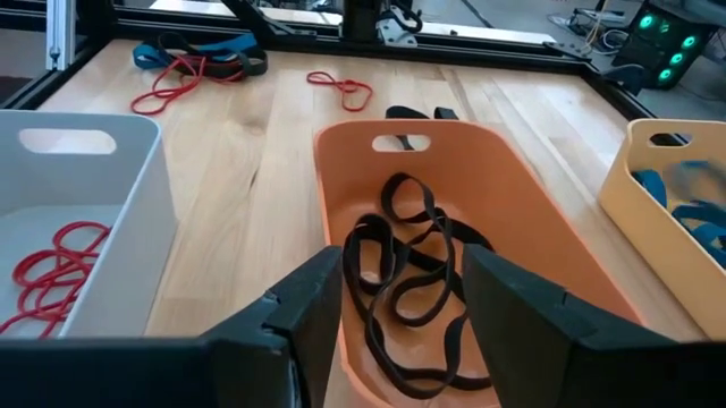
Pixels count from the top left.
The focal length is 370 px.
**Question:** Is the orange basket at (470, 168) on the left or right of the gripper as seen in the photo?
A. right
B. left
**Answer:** A.

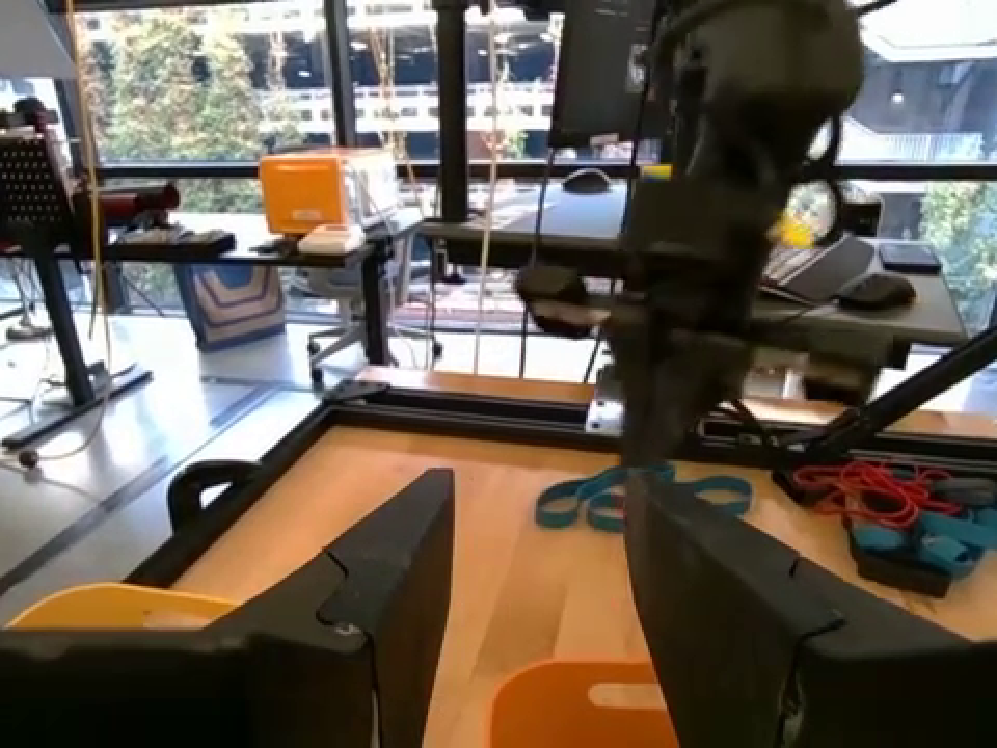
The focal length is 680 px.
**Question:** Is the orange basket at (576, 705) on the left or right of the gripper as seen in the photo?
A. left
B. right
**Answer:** B.

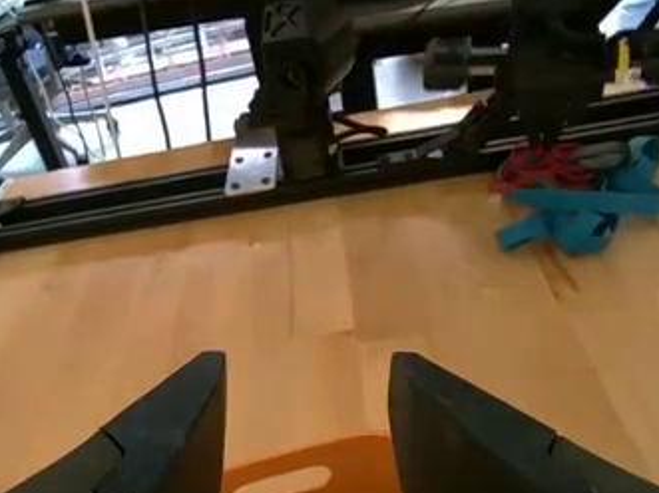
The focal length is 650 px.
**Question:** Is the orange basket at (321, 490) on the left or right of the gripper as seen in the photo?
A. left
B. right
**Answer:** B.

